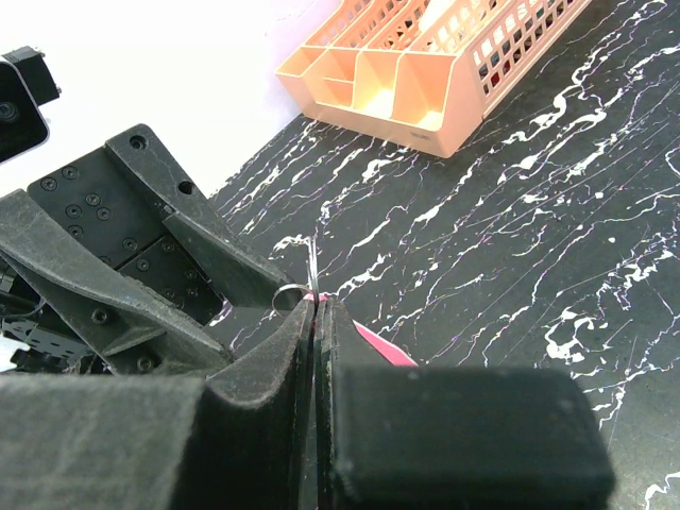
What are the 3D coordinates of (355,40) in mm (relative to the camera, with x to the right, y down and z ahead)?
(22, -325, 620)

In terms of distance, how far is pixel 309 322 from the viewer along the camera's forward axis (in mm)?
123

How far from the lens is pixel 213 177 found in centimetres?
72.7

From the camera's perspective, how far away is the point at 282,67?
2.114 feet

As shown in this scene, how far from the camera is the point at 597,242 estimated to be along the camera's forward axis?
0.335 metres

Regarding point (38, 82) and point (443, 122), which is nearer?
point (38, 82)

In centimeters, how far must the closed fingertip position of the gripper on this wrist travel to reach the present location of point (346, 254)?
32.1

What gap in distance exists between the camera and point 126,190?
202 mm

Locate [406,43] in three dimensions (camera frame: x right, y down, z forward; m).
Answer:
(0.092, -0.302, 0.580)

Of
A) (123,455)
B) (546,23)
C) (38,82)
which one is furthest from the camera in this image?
(546,23)

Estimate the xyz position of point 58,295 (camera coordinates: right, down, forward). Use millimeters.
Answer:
(-120, 16, 176)

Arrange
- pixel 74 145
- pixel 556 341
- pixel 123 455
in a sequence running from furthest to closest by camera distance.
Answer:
pixel 74 145 → pixel 556 341 → pixel 123 455

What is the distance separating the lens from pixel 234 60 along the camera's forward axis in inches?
25.72

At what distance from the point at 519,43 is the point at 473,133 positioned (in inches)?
4.40

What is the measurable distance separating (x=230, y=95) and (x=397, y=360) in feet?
1.732

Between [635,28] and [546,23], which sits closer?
[635,28]

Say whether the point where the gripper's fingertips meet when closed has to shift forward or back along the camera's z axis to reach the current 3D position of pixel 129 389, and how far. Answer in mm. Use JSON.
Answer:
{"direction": "back", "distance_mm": 116}

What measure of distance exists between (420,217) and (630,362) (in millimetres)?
232

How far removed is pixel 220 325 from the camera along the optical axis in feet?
1.663

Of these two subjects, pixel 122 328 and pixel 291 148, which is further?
pixel 291 148

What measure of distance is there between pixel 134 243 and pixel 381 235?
0.296 meters

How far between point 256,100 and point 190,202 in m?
0.565

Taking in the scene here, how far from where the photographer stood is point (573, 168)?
38.6 cm

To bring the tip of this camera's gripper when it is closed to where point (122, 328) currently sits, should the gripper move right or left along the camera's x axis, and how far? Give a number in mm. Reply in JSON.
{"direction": "left", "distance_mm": 91}

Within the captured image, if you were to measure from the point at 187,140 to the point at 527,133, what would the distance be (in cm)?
51.2

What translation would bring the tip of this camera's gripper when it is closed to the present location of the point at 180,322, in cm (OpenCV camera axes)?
(-5.1, 0.7, 0.4)

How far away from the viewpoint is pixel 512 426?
0.104 ft
